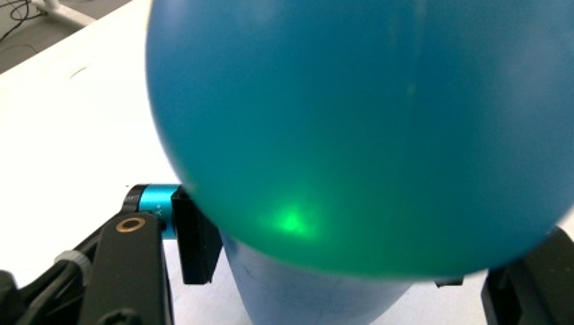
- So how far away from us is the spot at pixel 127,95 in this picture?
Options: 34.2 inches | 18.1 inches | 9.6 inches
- 9.6 inches
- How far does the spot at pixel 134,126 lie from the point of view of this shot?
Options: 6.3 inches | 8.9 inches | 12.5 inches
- 8.9 inches
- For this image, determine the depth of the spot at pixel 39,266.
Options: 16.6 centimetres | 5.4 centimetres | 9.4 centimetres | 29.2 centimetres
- 16.6 centimetres
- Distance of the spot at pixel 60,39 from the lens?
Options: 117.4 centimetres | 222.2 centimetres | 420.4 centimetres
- 117.4 centimetres
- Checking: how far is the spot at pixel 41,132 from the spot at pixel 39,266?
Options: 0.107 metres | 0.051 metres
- 0.107 metres
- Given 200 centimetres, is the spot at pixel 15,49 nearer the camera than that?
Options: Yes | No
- Yes
